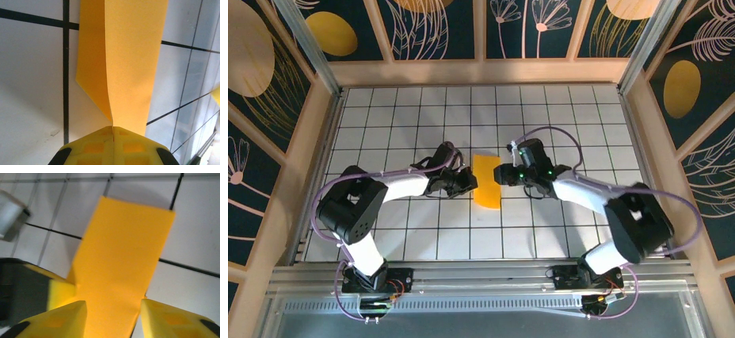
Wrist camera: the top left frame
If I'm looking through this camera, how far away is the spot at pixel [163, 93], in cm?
About 18.1 cm.

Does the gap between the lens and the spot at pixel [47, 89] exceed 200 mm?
No.

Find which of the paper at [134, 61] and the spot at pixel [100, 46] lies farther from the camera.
The paper at [134, 61].

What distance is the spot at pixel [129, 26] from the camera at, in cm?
About 11.4 cm.

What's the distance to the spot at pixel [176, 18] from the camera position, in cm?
About 15.9 cm.

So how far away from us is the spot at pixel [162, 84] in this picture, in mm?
About 174 mm.

